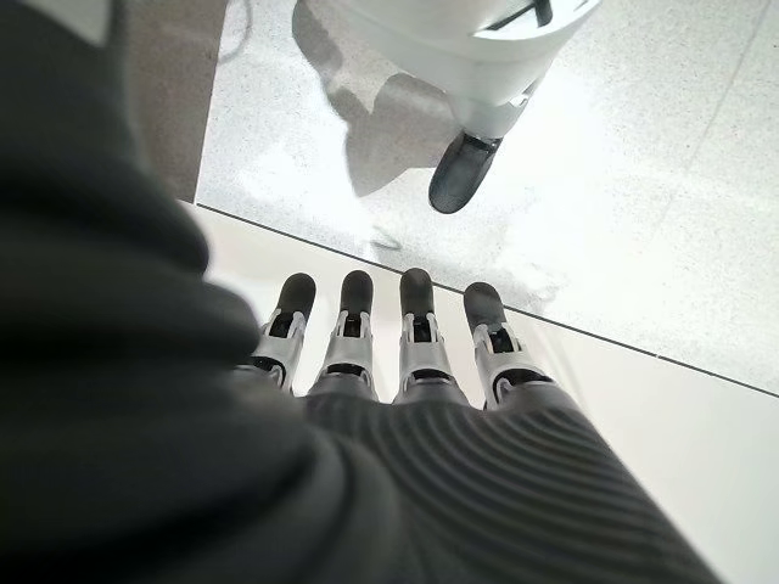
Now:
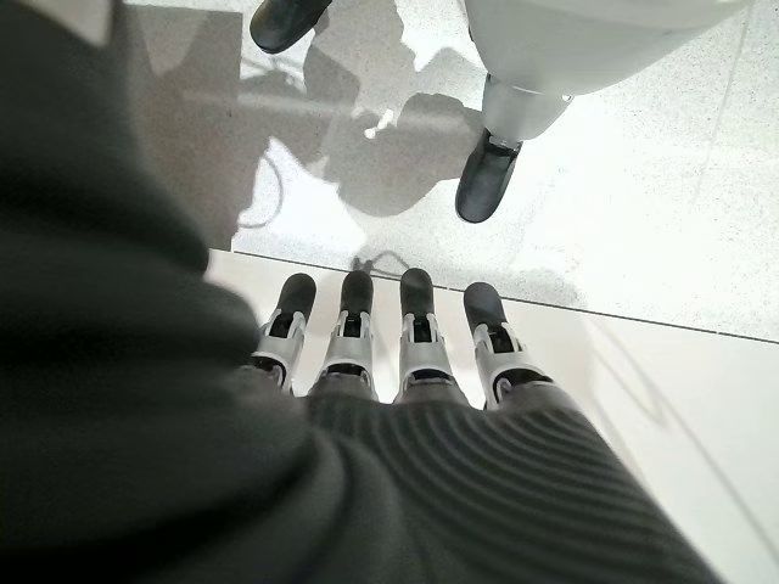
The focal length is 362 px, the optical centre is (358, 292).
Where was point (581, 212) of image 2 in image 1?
[548, 219]
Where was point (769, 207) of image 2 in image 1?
[729, 243]
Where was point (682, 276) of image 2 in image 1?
[632, 297]
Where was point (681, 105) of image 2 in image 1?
[663, 127]
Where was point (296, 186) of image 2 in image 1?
[270, 145]
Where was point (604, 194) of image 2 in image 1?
[573, 204]
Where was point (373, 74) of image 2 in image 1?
[364, 40]
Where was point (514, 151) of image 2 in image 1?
[492, 146]
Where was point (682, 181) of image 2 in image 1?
[650, 204]
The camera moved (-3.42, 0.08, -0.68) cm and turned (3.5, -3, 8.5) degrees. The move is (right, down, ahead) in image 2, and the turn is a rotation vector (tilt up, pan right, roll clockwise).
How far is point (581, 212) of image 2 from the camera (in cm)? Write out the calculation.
Match in image 1: (548, 219)
Lens distortion: small
Corrected for the turn = (548, 219) rotated by (-3.5, 3, -8.5) degrees = (559, 211)
Disparity in x = 559 - 581 = -22 px
Pixels from centre = 559 - 358 = 201 px
Depth = (focal length · move right - pixels from centre · move ahead) / disparity = (362 · (-3.42) - 201 · (-0.68)) / (-22) = (-1238.04 - (-136.68)) / (-22) = -1101.36 / (-22) = 50.1 cm
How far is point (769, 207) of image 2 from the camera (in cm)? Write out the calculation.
Match in image 1: (729, 243)
Lens distortion: too large to triangulate
Depth ≈ 45.9 cm
